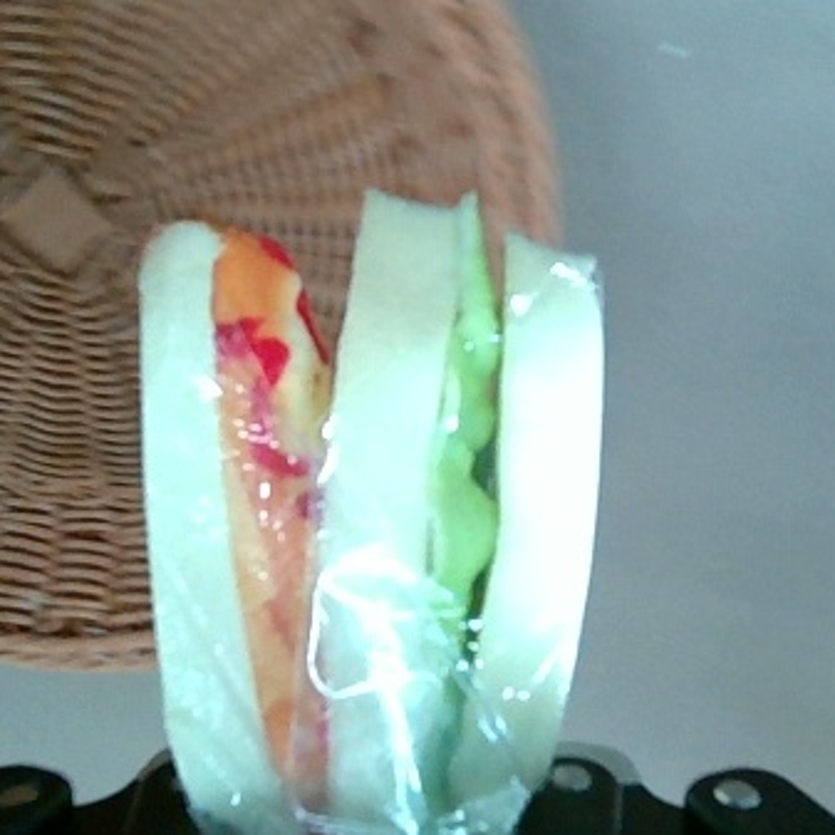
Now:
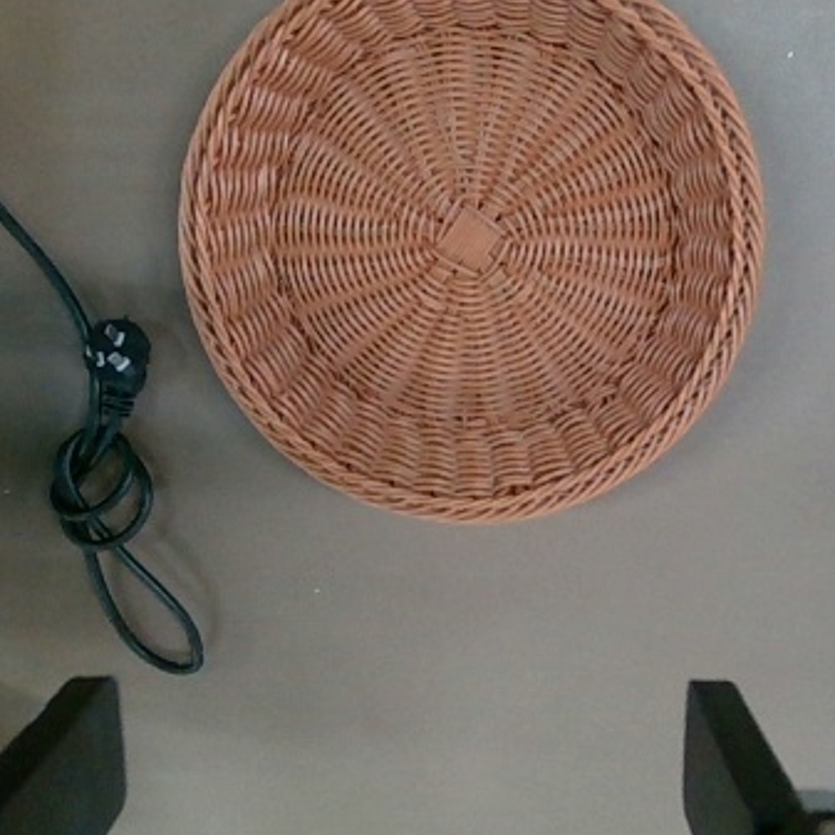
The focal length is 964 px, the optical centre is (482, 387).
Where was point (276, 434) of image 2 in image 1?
out of view
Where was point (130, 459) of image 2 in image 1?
out of view
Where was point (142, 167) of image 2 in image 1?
out of view
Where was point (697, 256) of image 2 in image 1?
hidden
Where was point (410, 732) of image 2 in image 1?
out of view
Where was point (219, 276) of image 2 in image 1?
out of view
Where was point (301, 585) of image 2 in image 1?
out of view
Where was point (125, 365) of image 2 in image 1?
out of view
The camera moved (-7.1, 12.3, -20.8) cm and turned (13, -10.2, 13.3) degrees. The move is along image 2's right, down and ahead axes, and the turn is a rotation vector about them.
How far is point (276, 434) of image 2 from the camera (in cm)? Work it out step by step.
Match in image 1: out of view, so can't triangulate
Estimated depth: about 51.2 cm
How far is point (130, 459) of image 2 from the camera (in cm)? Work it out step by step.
Match in image 1: out of view, so can't triangulate
Estimated depth: about 56.6 cm
